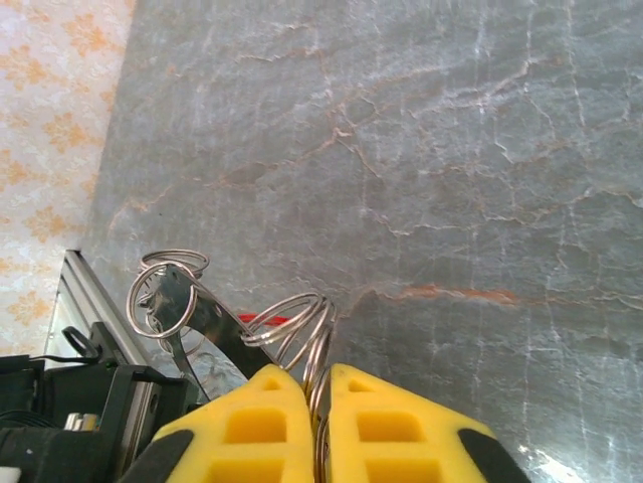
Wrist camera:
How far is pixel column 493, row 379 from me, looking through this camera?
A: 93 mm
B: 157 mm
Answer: B
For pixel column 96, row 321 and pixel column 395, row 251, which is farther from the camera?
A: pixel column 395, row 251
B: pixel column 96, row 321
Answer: B
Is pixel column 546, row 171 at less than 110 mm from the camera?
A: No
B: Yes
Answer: A
